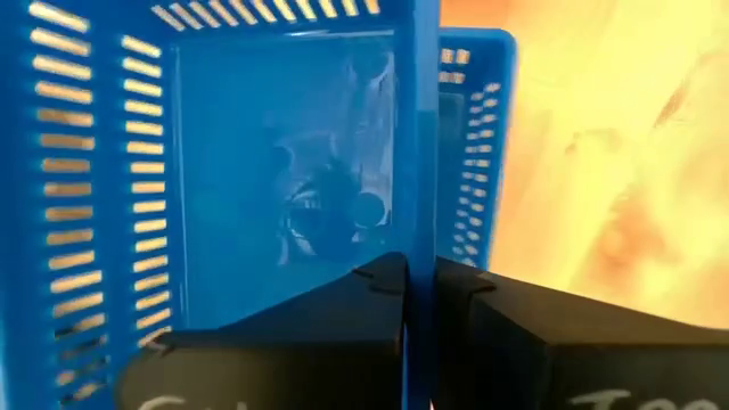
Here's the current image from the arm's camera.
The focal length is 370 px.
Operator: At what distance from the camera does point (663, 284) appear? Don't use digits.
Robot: twenty-one centimetres
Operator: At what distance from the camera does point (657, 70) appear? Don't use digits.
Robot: twenty centimetres
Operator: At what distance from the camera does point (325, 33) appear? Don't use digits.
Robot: eighteen centimetres
